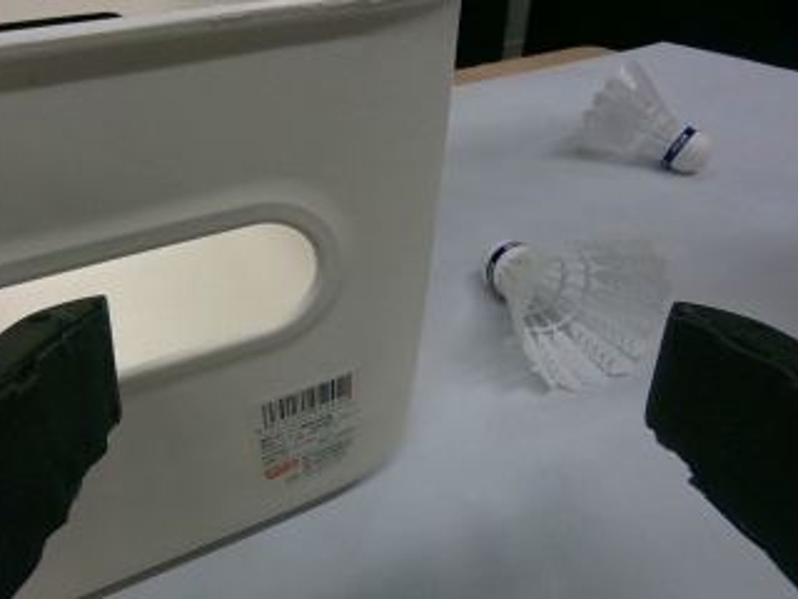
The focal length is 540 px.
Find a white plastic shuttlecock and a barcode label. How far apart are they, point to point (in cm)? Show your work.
White plastic shuttlecock: pixel (629, 128), depth ≈ 35.7 cm
Barcode label: pixel (317, 398), depth ≈ 14.7 cm
Difference across the image ≈ 24.6 cm
Depth difference = 35.7 − 14.7 = 21.0 cm
Distance = √(difference across the image² + depth difference²) = √(24.6² + 21.0²) = 32.3 cm
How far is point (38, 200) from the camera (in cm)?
8.7
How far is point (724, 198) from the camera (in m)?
0.335
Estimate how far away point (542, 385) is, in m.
0.218
